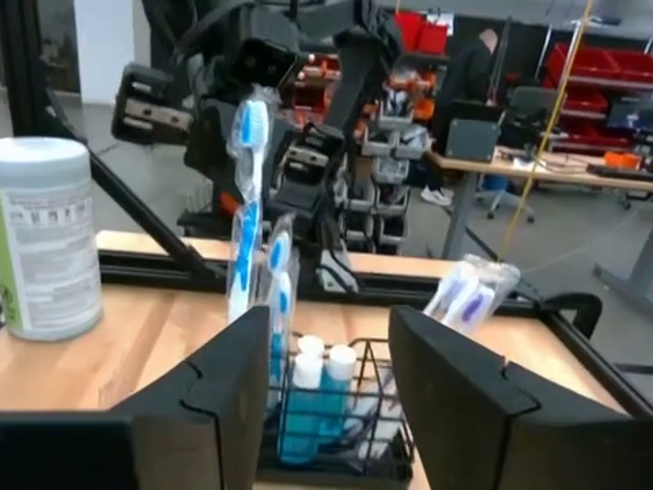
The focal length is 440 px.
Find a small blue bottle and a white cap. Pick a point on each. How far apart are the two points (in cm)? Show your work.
Small blue bottle: pixel (301, 421), depth ≈ 34.2 cm
White cap: pixel (306, 362), depth ≈ 35.4 cm
Offset across the image ≈ 4.3 cm
Depth offset = 35.4 - 34.2 = 1.2 cm
Distance = √(offset across the image² + depth offset²) = √(4.3² + 1.2²) = 4.5 cm
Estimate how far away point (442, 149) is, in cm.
211.1
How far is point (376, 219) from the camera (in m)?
2.27
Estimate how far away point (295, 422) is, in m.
0.34
